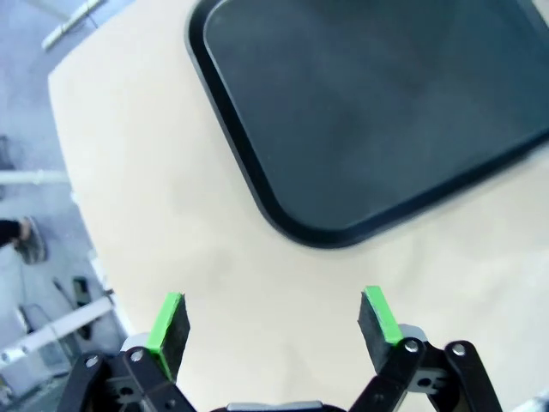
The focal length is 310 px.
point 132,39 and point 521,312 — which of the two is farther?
point 132,39

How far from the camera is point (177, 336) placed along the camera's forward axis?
117 millimetres

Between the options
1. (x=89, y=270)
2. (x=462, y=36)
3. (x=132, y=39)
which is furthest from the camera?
(x=89, y=270)

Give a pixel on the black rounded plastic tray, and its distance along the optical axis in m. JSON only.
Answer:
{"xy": [386, 112], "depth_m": 0.227}

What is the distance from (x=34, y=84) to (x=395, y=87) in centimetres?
197.2

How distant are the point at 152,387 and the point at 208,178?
201 mm

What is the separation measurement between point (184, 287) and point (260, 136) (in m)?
0.150

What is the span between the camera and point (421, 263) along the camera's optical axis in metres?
0.234

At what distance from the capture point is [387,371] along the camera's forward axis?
79 millimetres

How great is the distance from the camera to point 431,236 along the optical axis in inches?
9.10

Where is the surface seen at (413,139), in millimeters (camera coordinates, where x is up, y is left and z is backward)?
(57, -111, -225)

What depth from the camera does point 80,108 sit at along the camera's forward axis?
0.278 metres

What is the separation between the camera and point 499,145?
212 mm

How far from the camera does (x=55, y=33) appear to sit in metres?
1.241

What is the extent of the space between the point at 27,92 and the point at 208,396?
1.977 m

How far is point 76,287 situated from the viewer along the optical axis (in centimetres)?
130.8

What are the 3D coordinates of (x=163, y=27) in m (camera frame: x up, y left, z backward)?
(0.181, 0.109, -0.256)

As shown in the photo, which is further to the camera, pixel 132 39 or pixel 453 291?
pixel 132 39
